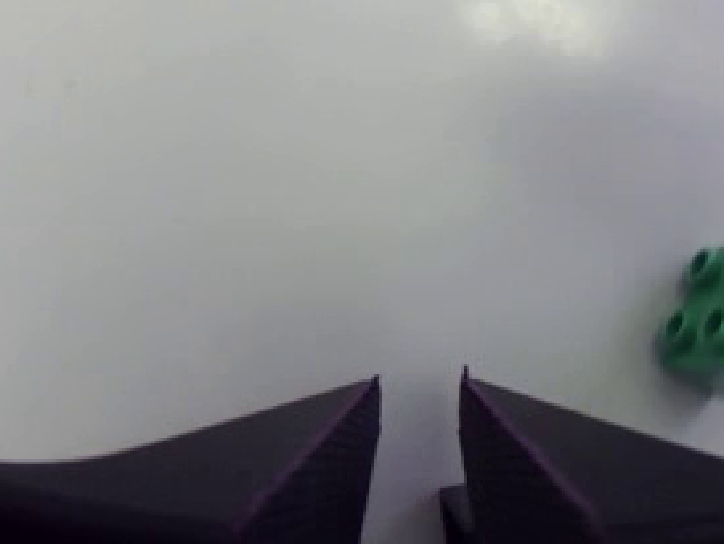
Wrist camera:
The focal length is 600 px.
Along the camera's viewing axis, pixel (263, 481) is 6.4 centimeters out.
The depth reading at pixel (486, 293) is 12.8 centimeters.
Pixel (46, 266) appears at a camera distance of 12.6 centimeters.
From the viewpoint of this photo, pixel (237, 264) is 12.7 centimeters away.
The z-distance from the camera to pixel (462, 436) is 11.6 centimeters.
